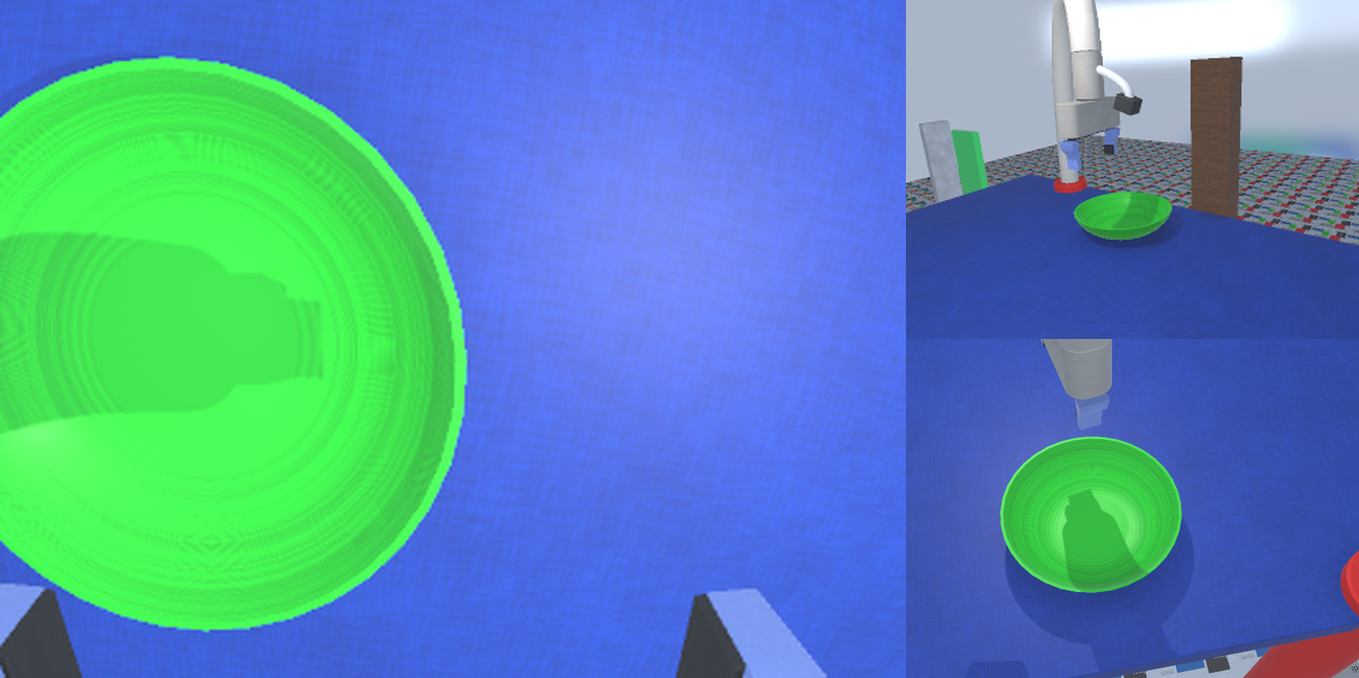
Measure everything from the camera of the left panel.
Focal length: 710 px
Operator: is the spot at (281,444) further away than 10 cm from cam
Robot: Yes.
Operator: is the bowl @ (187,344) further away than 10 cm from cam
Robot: Yes.
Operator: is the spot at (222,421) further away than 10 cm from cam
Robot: Yes.
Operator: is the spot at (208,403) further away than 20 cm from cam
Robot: Yes.
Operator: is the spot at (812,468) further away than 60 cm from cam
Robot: No.
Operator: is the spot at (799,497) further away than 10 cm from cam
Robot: Yes.
